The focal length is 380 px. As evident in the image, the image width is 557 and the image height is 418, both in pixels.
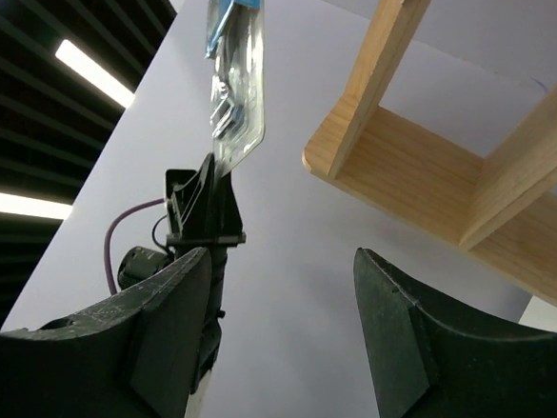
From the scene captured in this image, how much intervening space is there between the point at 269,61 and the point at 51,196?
2.24m

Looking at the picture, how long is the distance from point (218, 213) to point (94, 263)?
592 millimetres

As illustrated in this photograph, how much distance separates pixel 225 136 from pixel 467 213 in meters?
0.41

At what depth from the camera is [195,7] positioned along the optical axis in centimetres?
85.1

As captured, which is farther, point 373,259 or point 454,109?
point 454,109

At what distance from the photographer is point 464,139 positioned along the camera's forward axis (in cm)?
76.2

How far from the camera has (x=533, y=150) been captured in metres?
0.45

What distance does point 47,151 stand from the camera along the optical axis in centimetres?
220.8

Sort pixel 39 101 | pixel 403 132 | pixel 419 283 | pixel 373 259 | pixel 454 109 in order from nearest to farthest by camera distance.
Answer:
pixel 419 283 → pixel 373 259 → pixel 403 132 → pixel 454 109 → pixel 39 101

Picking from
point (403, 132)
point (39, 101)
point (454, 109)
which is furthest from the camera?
point (39, 101)

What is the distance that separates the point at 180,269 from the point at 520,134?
22.26 inches

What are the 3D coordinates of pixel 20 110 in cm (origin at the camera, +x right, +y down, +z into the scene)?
(-131.3, -49.9, 189.4)

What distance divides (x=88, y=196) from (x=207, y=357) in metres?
0.56

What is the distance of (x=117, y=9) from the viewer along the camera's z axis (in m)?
2.12

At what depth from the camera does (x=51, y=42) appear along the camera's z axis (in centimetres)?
187.7

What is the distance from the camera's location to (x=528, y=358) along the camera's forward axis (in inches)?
1.78

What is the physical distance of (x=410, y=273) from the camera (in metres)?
0.75

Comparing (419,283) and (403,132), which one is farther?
(403,132)

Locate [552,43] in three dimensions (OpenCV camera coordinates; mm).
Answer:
(472, -285, 628)

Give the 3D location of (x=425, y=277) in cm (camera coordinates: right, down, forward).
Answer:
(29.2, 13.7, 74.4)

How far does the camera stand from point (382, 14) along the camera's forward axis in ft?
1.75

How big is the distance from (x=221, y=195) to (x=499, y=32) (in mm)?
631

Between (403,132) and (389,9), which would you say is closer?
(389,9)
